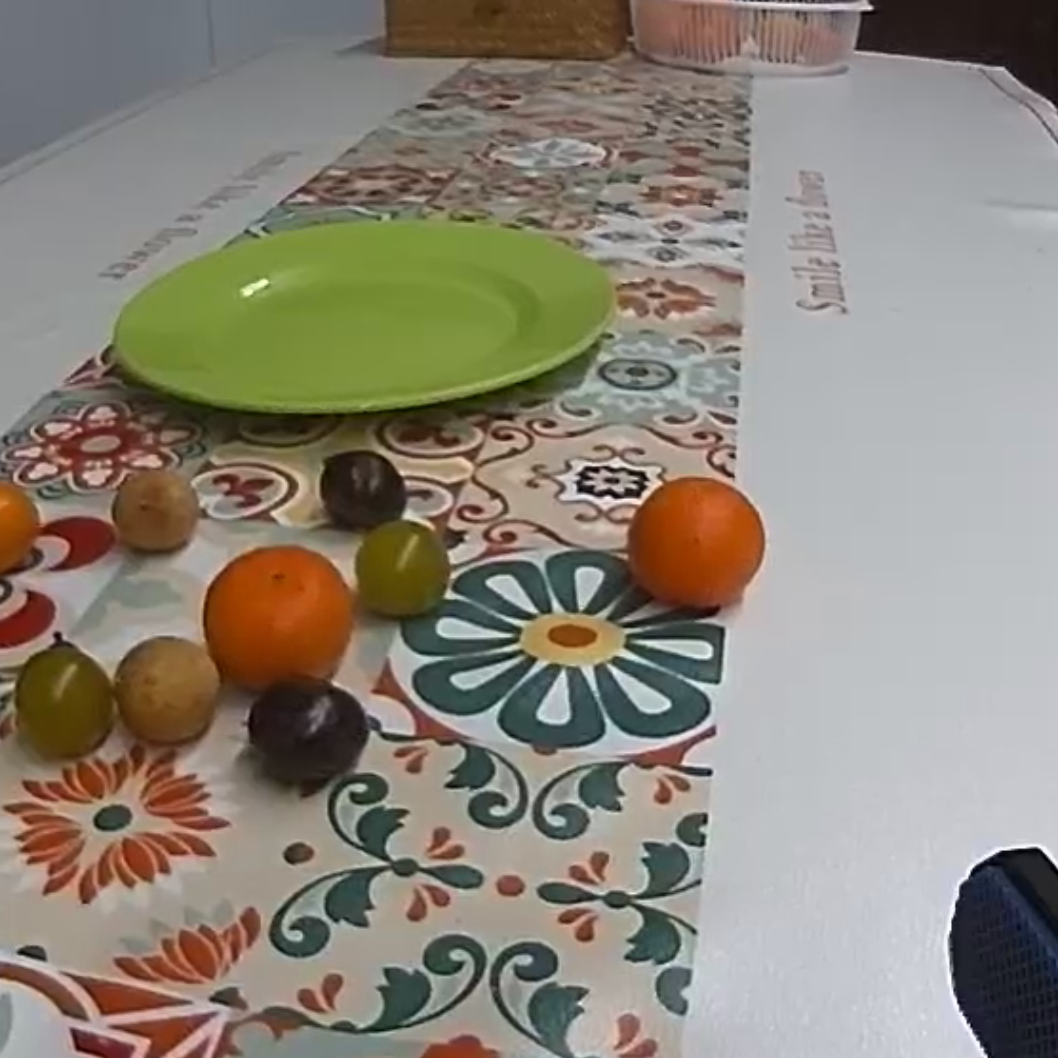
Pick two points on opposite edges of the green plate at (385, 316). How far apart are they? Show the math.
Physical size ≈ 21.9 cm
Opposite edges: (116, 331), (611, 303)
Apparent size = √((611 - 116)² + (331 - 303)²) = 496 px
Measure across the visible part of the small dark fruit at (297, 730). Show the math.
Physical size ≈ 3.0 cm
Opposite edges: (246, 730), (368, 730)
Apparent size = 368 - 246 = 122 px
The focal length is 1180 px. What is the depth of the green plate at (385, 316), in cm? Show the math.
Distance from the camera = focal length · physical size / apparent size = 1180 · 21.9 / 496 = 52.1 cm
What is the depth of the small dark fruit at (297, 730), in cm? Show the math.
Distance from the camera = focal length · physical size / apparent size = 1180 · 3.0 / 122 = 29.0 cm
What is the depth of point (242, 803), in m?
0.280
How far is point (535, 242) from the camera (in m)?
0.571
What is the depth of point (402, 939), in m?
0.243
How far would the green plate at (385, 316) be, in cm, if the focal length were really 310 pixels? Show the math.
Distance from the camera = focal length · physical size / apparent size = 310 · 21.9 / 496 = 13.7 cm
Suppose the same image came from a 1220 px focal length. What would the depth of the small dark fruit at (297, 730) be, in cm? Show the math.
Distance from the camera = focal length · physical size / apparent size = 1220 · 3.0 / 122 = 30.0 cm
